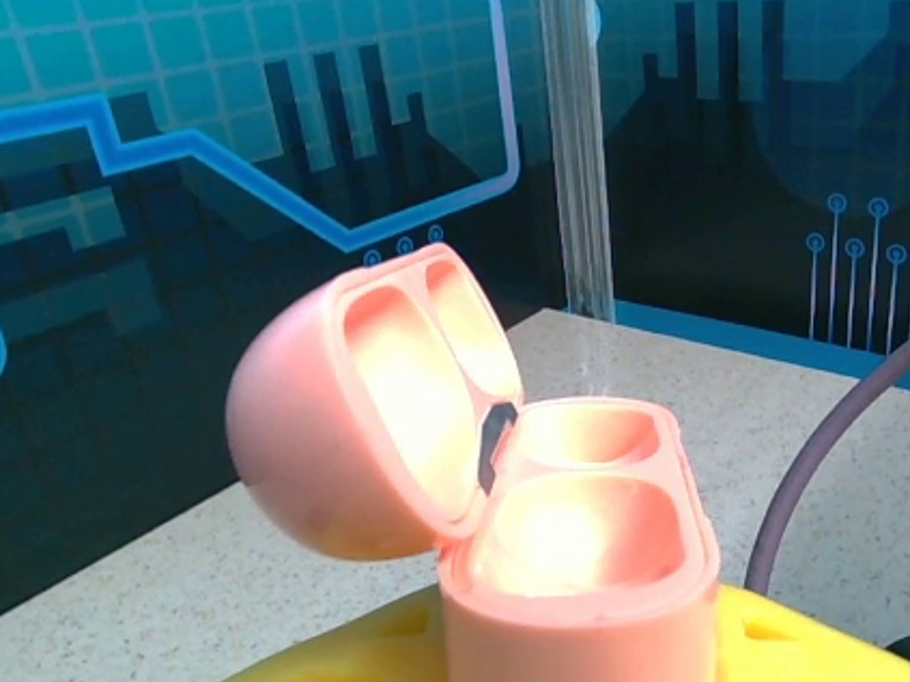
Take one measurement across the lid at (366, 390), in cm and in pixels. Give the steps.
Real size ≈ 2.1 cm
Opposite edges: (329, 283), (423, 549)
Size in pixels = √((423 − 329)² + (549 − 283)²) = 282 px
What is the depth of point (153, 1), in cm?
53.6
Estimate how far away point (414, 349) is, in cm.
7.5
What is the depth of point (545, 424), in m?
0.098
